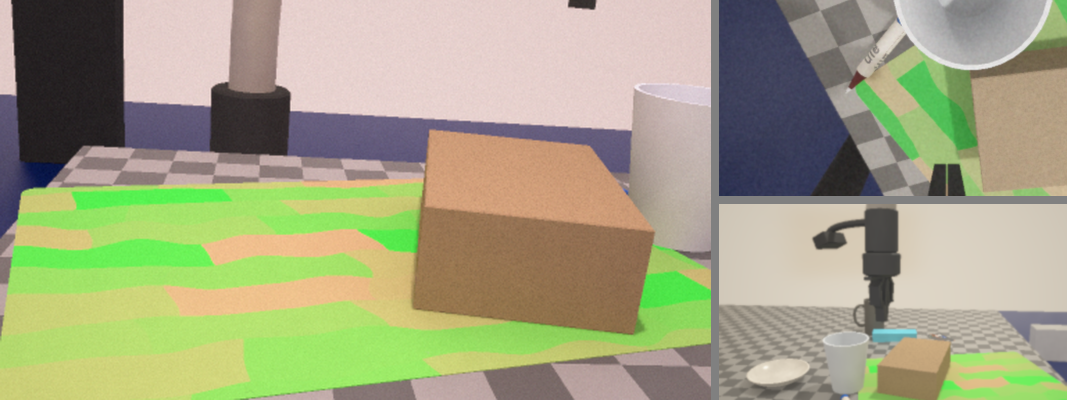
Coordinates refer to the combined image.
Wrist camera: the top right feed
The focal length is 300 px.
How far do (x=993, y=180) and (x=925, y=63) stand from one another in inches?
5.19

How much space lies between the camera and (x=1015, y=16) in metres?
0.20

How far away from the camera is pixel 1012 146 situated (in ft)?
0.81

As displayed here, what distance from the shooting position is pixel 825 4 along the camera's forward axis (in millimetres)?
293

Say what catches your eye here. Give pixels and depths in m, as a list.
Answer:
- marker (878, 54): 0.286 m

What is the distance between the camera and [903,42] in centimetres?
29.3

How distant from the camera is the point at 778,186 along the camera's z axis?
5.249 ft

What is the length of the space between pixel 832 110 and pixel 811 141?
20.2 centimetres

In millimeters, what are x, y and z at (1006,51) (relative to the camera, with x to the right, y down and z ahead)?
(71, -29, 179)

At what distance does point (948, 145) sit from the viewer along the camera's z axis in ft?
1.08

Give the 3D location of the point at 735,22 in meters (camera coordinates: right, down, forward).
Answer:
(-0.587, -0.289, 1.280)

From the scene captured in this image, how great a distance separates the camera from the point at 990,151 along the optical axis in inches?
10.04

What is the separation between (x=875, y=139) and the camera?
0.34 metres
